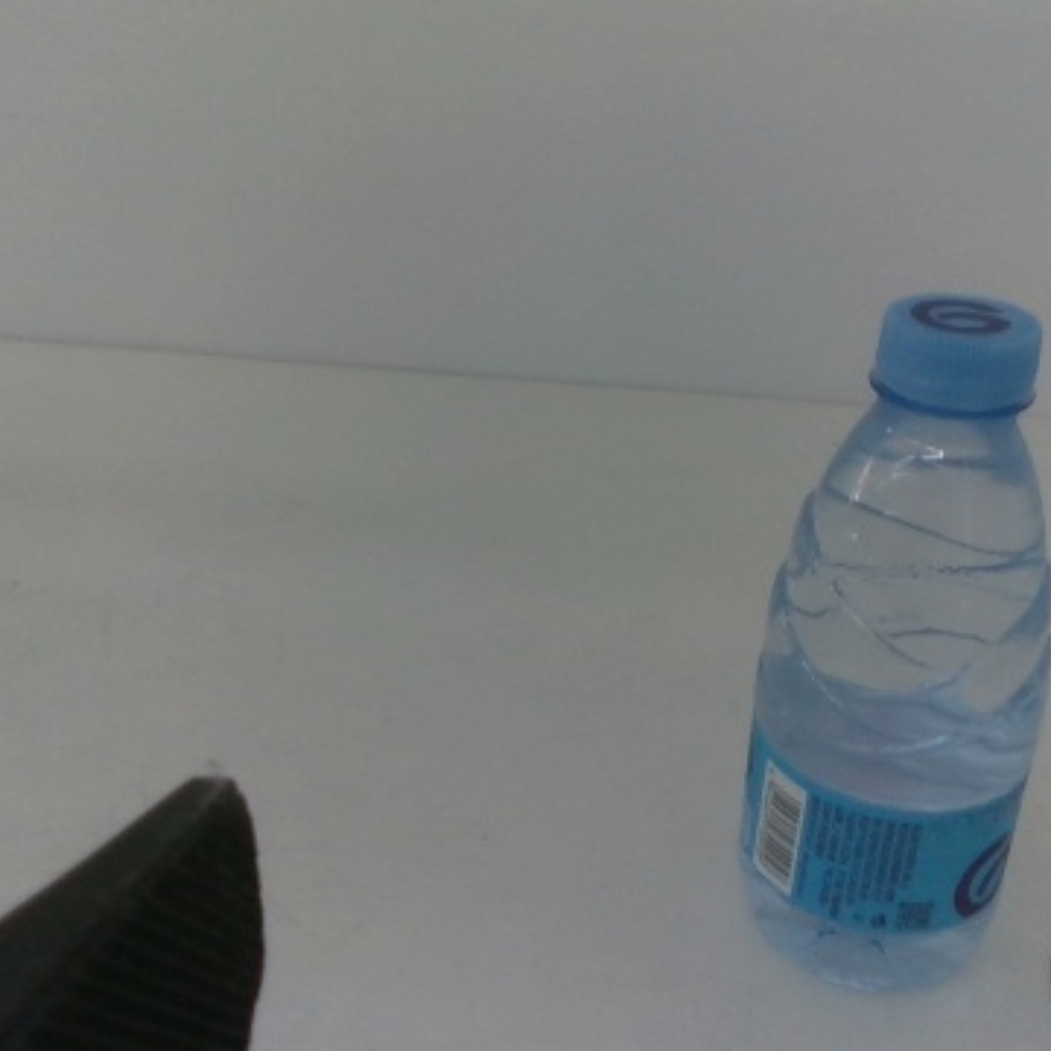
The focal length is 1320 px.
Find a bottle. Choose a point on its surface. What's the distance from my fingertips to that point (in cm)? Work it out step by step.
Where the fingertips would meet: pixel (666, 876), depth ~ 11.9 cm
Bottle: pixel (906, 652), depth ~ 26.6 cm
Ahead = object depth - fingertip depth = 26.6 - 11.9 = 14.7 cm
Right of the fingertips ~ 5.7 cm
Down from the fingertips ~ -0.6 cm
Distance = sqrt(ahead**2 + right**2 + down**2) = sqrt(14.7**2 + 5.7**2 + (-0.6)**2) = 15.8 cm
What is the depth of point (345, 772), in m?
0.38
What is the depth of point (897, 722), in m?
0.27
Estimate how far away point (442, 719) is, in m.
0.40
